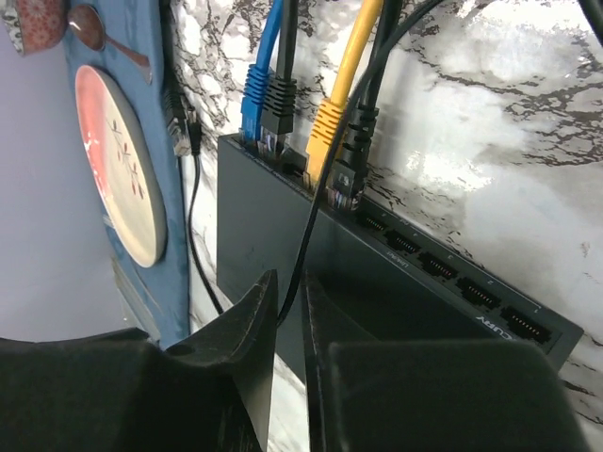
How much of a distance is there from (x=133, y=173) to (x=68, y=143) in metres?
0.217

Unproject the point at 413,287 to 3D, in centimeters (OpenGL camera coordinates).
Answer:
(3.3, -1.8, -11.3)

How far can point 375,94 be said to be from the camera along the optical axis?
12.0 centimetres

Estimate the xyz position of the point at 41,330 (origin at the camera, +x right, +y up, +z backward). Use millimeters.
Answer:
(-436, -171, -607)

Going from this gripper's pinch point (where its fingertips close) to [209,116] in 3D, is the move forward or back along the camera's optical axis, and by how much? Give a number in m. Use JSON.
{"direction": "forward", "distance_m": 0.079}

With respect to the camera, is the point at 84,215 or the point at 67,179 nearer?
the point at 67,179

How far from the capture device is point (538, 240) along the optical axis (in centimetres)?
10.5

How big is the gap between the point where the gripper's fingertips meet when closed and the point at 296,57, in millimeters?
92

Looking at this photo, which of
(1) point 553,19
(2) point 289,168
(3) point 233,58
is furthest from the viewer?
(3) point 233,58

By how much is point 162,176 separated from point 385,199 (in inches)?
8.39

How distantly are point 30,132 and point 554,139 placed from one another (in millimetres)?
552

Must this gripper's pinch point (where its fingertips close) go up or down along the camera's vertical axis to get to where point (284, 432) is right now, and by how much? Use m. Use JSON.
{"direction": "down", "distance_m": 0.142}

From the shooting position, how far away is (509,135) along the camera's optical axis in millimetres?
103

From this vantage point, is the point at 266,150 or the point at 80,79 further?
the point at 80,79

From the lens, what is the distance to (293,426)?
0.898 ft

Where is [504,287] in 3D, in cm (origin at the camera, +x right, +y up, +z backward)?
(6.2, -1.8, -11.4)

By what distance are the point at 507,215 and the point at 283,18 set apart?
0.105 metres

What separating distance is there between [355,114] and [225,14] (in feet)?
0.359

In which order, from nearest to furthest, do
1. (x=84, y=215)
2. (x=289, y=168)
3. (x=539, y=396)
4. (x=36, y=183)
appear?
(x=539, y=396)
(x=289, y=168)
(x=36, y=183)
(x=84, y=215)

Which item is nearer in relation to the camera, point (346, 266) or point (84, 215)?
point (346, 266)

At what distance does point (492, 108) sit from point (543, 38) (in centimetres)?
2.0

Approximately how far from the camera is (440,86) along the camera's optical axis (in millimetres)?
113

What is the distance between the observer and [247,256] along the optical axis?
18.9 centimetres

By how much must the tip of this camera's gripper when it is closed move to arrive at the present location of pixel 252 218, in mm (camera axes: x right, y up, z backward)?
(-18, 24, -25)

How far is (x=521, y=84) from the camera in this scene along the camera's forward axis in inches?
3.81

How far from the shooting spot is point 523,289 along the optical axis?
113 millimetres

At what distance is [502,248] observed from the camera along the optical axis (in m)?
0.114
